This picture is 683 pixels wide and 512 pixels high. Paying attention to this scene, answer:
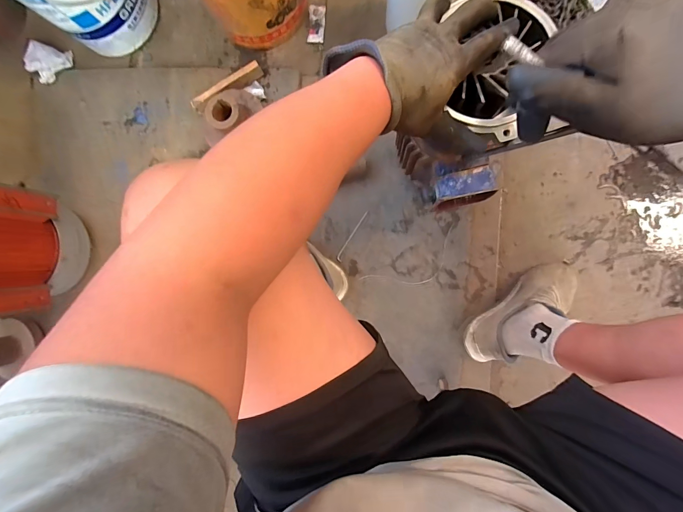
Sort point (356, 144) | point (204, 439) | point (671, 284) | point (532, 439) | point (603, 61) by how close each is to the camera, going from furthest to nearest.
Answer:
point (671, 284), point (532, 439), point (356, 144), point (603, 61), point (204, 439)

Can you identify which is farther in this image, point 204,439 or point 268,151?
point 268,151

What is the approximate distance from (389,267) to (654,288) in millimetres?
603

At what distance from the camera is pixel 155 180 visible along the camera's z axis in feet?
0.878

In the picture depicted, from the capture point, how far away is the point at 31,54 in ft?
2.912

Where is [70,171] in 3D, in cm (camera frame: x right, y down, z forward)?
(-72.2, -22.5, 88.0)

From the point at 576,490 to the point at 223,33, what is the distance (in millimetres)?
1139

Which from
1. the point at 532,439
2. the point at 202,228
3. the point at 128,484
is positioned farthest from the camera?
the point at 532,439

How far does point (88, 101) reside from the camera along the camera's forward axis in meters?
0.905

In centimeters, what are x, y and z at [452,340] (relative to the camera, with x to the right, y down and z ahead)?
(26.2, 19.8, 78.9)

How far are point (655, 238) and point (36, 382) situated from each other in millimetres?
1064

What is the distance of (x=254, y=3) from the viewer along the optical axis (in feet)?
2.333

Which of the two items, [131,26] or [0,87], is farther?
[0,87]

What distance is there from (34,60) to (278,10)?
2.273 feet

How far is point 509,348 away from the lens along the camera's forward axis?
2.105 ft

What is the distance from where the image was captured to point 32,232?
0.704 m

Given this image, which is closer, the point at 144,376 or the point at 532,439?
the point at 144,376

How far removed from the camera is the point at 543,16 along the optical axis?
367 millimetres

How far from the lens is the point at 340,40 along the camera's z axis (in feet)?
2.819

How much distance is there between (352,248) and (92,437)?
27.95 inches

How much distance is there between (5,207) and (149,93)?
17.13 inches

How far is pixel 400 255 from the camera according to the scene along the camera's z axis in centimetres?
79.9

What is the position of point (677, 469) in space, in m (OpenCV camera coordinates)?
(0.323, 0.205, 0.324)
